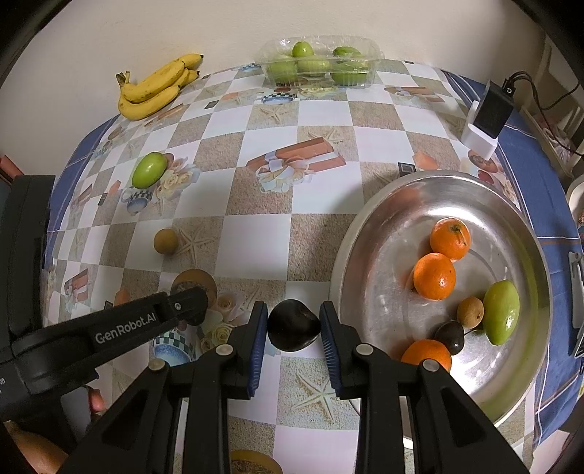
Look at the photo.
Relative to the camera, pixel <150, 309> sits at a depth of 0.08 meters.
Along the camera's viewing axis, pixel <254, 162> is 0.23 meters out.
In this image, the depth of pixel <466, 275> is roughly 0.16 meters.
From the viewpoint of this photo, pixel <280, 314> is 0.12 meters away.
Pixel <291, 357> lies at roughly 0.16 meters from the camera.
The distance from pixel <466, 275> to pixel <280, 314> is 0.17 meters.
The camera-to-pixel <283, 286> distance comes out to 0.18 meters.
